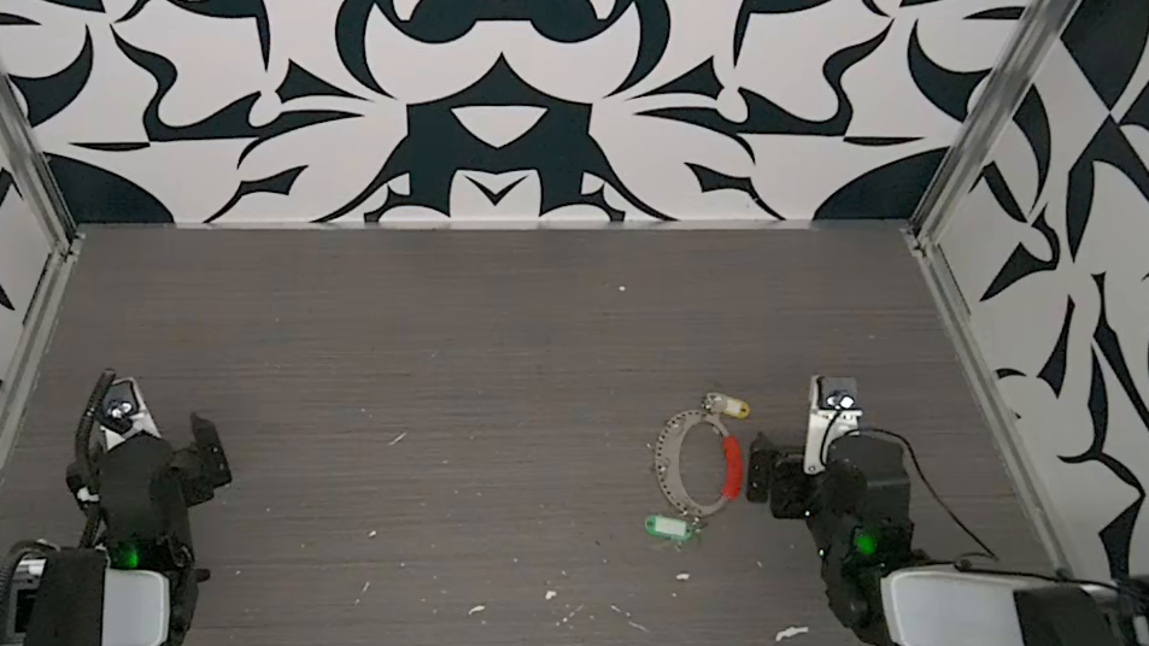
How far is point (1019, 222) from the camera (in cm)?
109.1
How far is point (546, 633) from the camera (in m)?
0.890
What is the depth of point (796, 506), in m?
0.868
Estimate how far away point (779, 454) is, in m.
0.858
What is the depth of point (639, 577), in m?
0.924
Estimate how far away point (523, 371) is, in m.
1.082
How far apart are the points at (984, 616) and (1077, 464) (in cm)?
52.7
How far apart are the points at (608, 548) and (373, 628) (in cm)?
25.3
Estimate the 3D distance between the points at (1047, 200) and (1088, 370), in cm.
20.3
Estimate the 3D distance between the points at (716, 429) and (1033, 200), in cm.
45.6
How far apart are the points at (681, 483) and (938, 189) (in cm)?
57.1
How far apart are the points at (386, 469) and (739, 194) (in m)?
0.620
